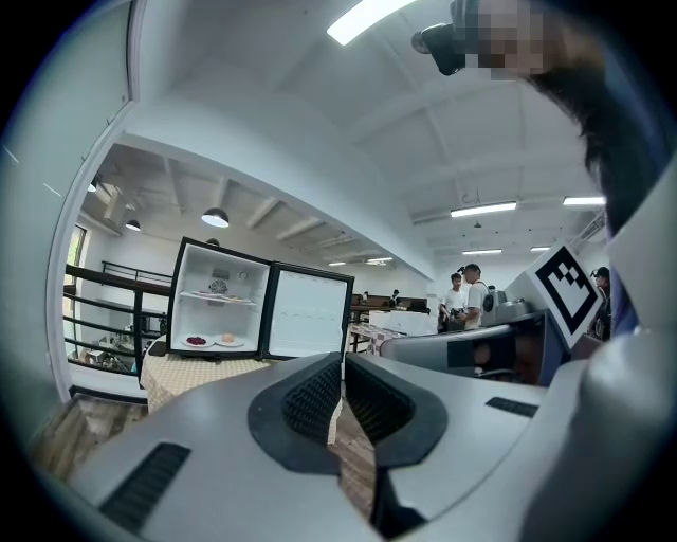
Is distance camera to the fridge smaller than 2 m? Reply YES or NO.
YES
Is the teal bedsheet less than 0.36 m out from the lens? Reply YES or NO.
This image doesn't seem to have a teal bedsheet in it.
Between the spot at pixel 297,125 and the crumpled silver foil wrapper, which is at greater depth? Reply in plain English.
This image doesn't seem to have a crumpled silver foil wrapper in it.
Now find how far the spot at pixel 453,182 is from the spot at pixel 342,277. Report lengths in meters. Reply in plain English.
The distance of the spot at pixel 342,277 from the spot at pixel 453,182 is about 3.43 m.
